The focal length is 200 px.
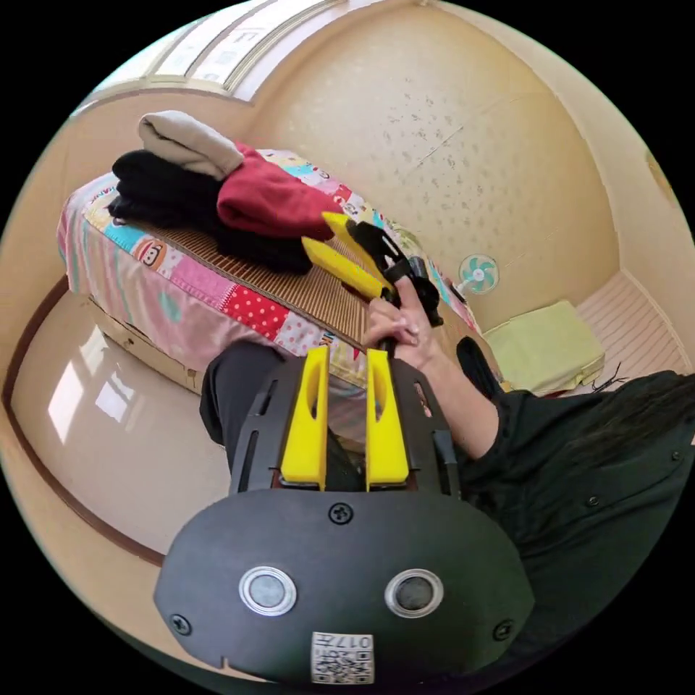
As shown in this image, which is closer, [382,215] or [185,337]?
[185,337]

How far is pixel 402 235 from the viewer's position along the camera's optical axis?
1.427 meters

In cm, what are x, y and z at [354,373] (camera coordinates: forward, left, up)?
(43.2, -1.3, -4.0)

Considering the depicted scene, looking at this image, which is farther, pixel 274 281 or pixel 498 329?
pixel 498 329

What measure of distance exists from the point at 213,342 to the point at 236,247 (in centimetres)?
20.3

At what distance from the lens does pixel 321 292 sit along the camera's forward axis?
1.531 ft

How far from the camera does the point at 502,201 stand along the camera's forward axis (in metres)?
1.240

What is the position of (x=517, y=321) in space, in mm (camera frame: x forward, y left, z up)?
(2050, -2138, 408)

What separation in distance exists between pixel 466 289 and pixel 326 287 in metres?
1.751

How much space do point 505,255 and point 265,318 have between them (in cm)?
238.5

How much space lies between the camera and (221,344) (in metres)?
0.369

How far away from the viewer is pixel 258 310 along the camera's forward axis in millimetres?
347

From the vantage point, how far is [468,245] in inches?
64.58

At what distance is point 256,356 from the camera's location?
34.3 centimetres

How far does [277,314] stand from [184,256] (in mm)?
225

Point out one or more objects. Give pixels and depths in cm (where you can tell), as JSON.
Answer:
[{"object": "beige garment", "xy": [188, 142]}, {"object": "patchwork sheet", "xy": [180, 289], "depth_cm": 28.1}, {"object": "green cushion", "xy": [544, 347]}, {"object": "small fan", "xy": [478, 274], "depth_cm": 155.7}, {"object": "glossy floor", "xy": [109, 420]}, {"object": "red long sleeve", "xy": [267, 198]}]

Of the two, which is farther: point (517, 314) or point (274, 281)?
point (517, 314)

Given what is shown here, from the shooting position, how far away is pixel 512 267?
1.674 metres
